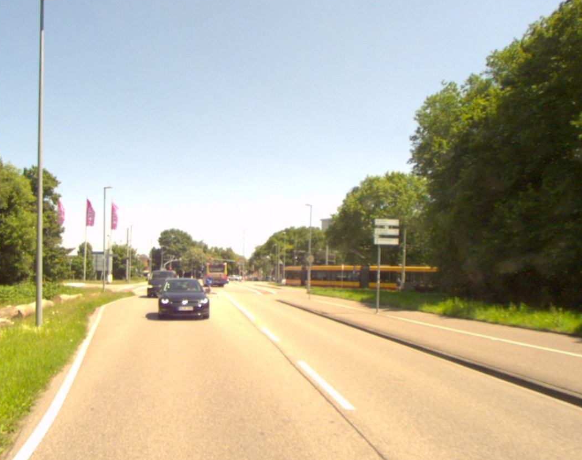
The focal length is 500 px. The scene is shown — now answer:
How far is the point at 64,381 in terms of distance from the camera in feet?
23.2

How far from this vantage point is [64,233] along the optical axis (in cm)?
3392

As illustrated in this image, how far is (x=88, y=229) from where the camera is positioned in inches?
2620

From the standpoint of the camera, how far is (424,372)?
10.1 meters

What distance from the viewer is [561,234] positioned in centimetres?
2335

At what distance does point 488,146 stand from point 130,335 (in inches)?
965

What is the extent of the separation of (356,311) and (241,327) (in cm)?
1030

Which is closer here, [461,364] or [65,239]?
[461,364]

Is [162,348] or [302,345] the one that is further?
[302,345]

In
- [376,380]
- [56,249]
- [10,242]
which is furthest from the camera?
[56,249]

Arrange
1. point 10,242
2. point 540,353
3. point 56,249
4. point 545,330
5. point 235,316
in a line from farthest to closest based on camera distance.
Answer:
1. point 56,249
2. point 10,242
3. point 235,316
4. point 545,330
5. point 540,353

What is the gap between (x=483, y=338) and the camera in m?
14.9

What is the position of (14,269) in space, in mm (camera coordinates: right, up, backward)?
(-15187, -2062, -25014)

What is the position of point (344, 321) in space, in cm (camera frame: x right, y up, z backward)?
(184, -361, -2001)

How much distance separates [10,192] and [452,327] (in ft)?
65.6

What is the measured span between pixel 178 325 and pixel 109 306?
9.63 meters

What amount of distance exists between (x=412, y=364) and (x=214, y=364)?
4.50m

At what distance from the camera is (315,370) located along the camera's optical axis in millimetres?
8966

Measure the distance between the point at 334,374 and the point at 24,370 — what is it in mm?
5145

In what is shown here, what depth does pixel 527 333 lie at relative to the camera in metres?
15.9

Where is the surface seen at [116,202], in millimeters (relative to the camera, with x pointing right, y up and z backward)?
(-25737, 4061, -69653)

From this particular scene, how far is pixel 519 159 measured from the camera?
28.3m

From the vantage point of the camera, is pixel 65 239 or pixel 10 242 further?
pixel 65 239
